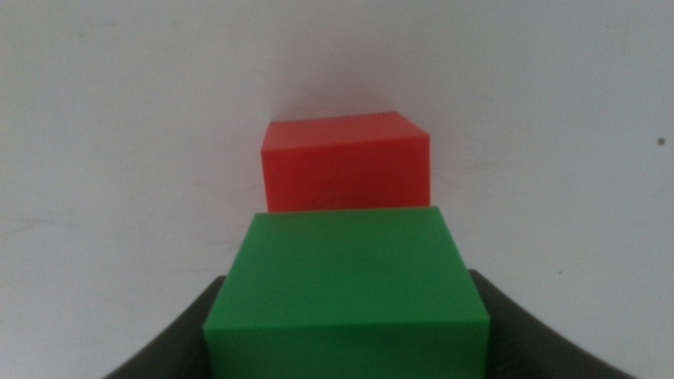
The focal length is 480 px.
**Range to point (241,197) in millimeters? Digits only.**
191

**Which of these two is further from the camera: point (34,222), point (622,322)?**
point (622,322)

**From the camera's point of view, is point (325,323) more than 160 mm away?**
no

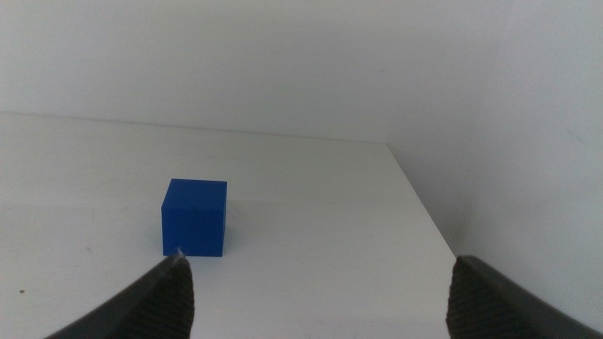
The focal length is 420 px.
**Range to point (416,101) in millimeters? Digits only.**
639

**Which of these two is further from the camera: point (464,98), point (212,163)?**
point (464,98)

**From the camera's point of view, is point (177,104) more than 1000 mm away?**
no

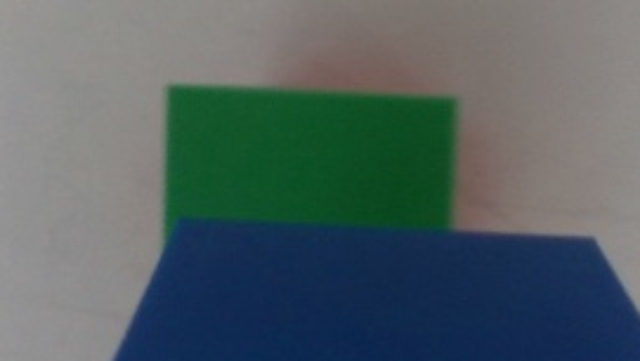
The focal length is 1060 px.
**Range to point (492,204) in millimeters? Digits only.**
273

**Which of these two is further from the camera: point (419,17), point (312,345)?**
point (419,17)

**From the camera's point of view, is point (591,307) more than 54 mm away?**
yes

